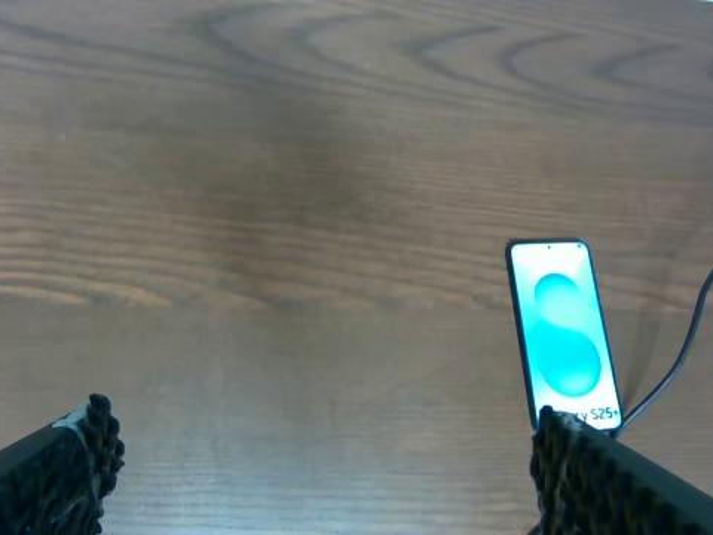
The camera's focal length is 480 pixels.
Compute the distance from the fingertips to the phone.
approx. 359 mm
